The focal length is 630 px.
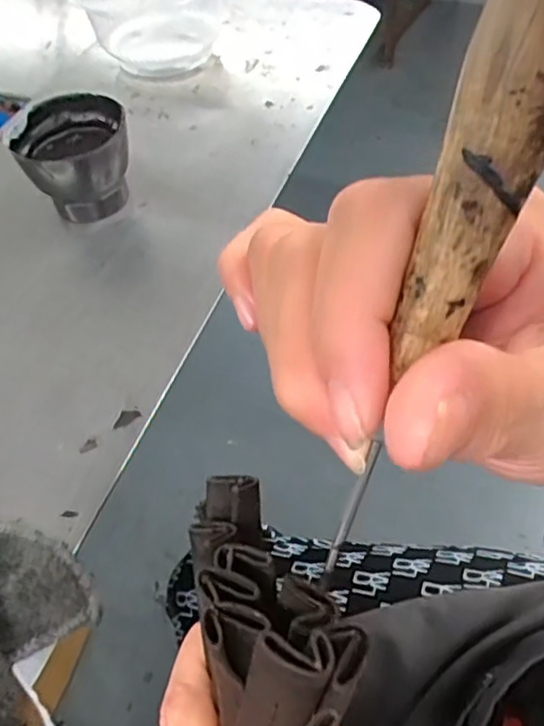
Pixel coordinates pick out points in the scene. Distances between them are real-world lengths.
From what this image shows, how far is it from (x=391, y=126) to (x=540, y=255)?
6.676ft

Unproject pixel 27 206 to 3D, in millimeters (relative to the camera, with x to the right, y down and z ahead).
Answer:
(-144, -92, 369)

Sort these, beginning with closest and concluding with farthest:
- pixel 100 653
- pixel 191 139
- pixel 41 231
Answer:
1. pixel 41 231
2. pixel 191 139
3. pixel 100 653

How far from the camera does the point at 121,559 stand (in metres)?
1.157

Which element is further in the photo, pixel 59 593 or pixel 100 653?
pixel 100 653

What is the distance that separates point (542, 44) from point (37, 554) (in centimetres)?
23.1

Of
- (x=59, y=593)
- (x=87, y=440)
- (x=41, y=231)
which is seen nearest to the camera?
(x=59, y=593)

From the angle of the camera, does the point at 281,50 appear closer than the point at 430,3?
Yes

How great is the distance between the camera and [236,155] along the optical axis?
0.394 m

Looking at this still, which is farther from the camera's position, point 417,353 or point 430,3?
point 430,3

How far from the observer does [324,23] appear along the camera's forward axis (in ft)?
1.585

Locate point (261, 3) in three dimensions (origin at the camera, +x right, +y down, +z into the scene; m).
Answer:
(-0.009, -0.300, 0.508)

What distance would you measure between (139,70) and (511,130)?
42.8 cm

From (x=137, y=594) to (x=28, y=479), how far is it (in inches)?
38.10

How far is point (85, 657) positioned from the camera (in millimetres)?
1060

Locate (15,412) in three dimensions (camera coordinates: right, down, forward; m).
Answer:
(-0.115, 0.022, 0.286)

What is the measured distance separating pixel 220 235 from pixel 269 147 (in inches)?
3.32

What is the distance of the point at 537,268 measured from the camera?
124 millimetres

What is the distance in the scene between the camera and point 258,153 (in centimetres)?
39.2

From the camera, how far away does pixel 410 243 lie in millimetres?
110

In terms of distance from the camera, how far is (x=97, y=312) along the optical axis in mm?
321

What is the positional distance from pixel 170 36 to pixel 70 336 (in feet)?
0.962

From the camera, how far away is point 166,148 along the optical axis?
15.73 inches
